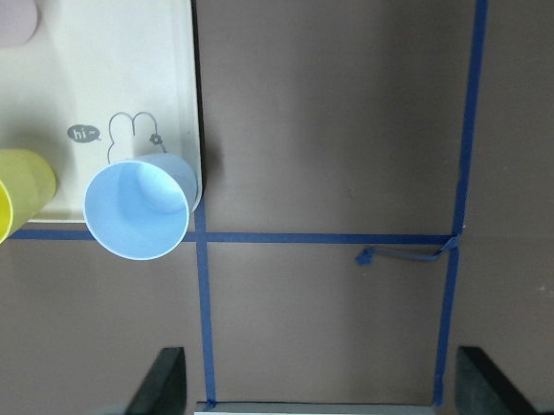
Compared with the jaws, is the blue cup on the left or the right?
left
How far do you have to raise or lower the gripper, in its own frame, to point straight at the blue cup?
up 3.0 centimeters
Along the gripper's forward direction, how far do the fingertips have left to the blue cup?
22.9 centimeters
